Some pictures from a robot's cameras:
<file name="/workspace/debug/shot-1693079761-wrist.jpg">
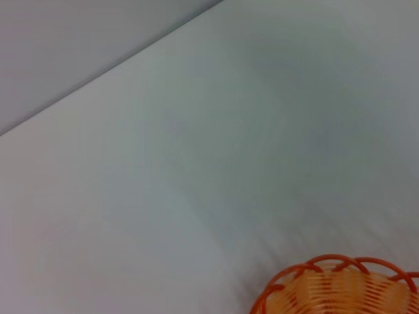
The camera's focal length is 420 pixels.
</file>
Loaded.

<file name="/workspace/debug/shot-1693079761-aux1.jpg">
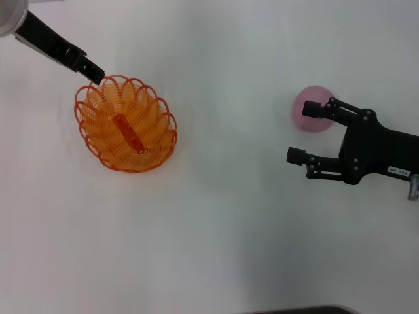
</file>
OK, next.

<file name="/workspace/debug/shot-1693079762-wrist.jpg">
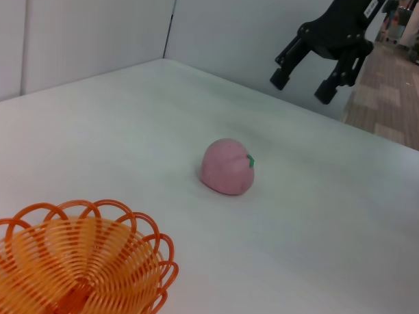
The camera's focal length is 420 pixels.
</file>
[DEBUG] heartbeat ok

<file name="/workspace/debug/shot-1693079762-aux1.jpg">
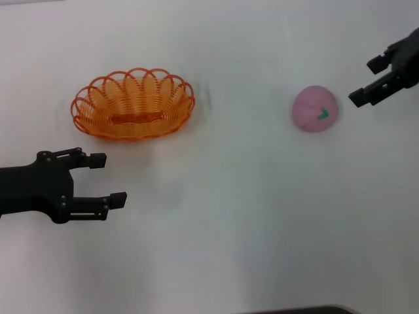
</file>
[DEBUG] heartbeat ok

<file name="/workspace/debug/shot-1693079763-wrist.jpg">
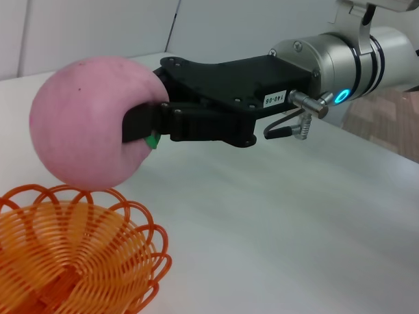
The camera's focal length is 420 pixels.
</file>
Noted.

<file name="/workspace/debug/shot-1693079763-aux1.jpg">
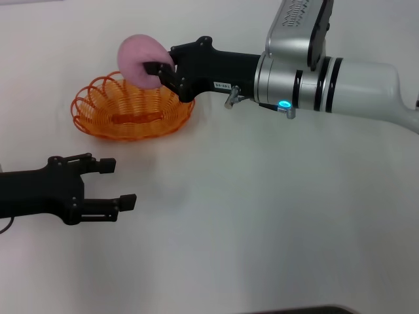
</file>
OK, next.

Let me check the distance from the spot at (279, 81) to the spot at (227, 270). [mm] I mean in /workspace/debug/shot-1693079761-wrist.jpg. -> approximately 163 mm
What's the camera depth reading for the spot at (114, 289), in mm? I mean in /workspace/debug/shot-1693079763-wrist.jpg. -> approximately 265 mm
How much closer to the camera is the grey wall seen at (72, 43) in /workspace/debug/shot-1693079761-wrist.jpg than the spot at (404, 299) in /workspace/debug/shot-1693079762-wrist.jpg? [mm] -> 57 mm
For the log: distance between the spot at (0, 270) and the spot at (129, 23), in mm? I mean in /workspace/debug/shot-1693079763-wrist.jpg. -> approximately 524 mm
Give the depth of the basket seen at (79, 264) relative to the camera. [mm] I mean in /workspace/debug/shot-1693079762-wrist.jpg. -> approximately 295 mm
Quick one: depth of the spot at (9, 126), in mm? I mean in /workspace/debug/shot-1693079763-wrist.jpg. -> approximately 420 mm
